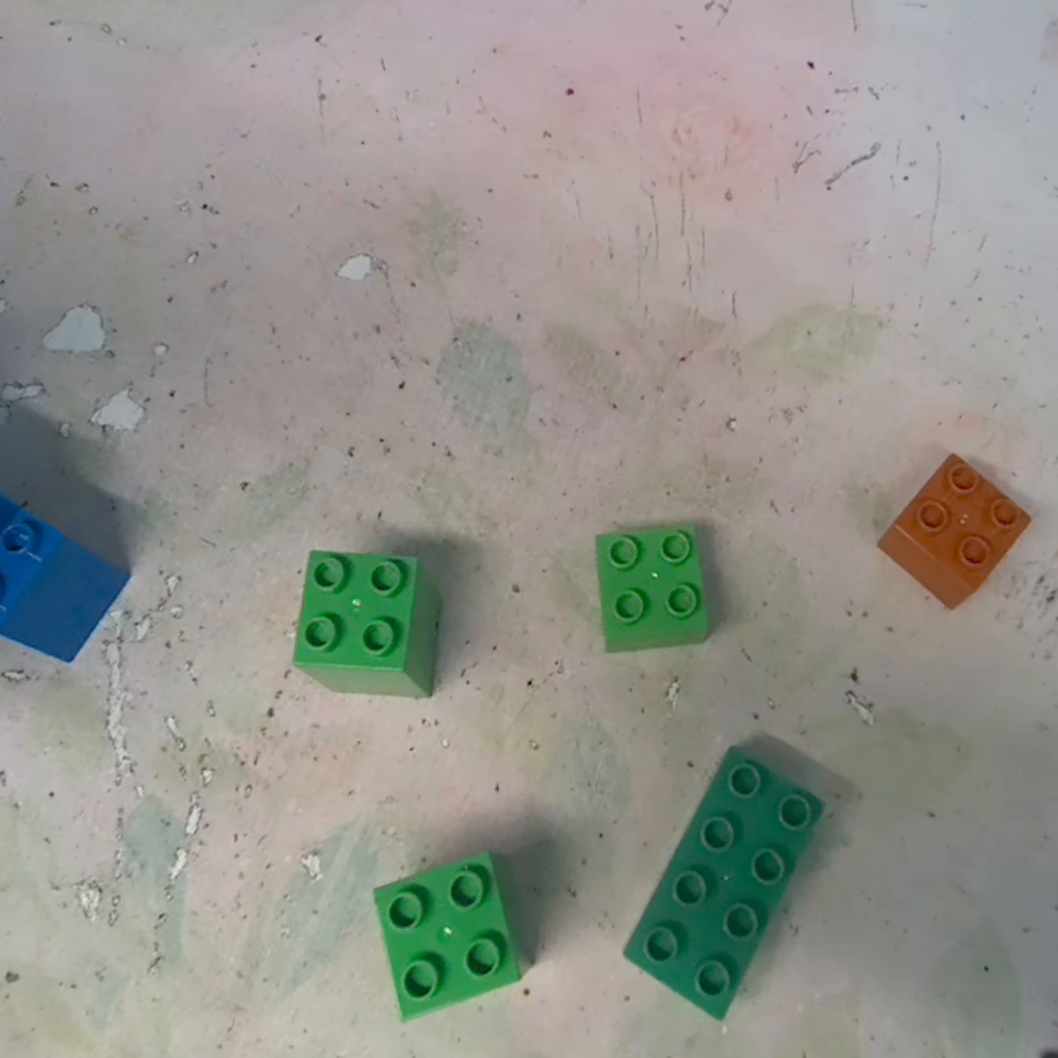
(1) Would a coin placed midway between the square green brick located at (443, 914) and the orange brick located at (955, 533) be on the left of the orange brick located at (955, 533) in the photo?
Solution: yes
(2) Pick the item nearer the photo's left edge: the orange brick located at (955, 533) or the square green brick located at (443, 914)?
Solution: the square green brick
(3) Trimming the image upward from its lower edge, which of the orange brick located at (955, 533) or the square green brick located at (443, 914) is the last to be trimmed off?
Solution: the orange brick
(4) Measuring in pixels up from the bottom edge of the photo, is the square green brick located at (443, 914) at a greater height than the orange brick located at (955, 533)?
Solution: no
